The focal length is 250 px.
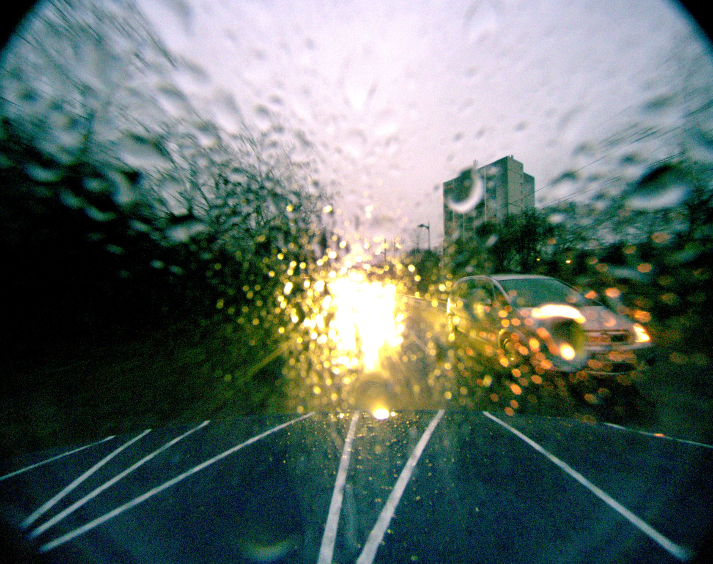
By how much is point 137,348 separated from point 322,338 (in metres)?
4.31

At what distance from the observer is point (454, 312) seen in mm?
6274

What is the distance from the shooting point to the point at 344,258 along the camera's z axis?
187 feet

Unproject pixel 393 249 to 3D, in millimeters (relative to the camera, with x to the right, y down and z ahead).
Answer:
(4940, -4881, 35114)

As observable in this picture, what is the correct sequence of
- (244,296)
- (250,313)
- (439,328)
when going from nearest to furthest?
1. (439,328)
2. (250,313)
3. (244,296)

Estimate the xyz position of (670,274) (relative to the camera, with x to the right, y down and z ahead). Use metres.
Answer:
(29.16, -0.95, 23.34)

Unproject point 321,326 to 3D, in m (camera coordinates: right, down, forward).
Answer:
(-1.36, 1.58, 9.44)

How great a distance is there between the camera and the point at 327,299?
73.0 ft

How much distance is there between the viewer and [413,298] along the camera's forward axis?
23.3 meters

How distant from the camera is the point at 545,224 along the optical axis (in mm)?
37369

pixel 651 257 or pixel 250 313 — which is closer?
pixel 250 313

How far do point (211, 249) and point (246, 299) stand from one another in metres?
3.08

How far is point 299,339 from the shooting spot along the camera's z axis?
7386 millimetres

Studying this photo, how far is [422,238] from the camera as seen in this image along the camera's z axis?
24.4 meters

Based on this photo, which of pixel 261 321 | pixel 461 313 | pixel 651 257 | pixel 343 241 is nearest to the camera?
pixel 461 313

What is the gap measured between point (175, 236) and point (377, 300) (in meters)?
20.9

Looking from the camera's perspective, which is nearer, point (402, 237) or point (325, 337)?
point (325, 337)

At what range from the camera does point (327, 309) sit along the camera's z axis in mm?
14460

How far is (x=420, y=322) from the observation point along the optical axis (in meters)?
9.61

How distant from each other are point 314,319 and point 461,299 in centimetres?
631

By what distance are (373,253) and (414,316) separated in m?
44.3

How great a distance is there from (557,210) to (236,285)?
39.6 meters

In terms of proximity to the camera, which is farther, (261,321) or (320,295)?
(320,295)
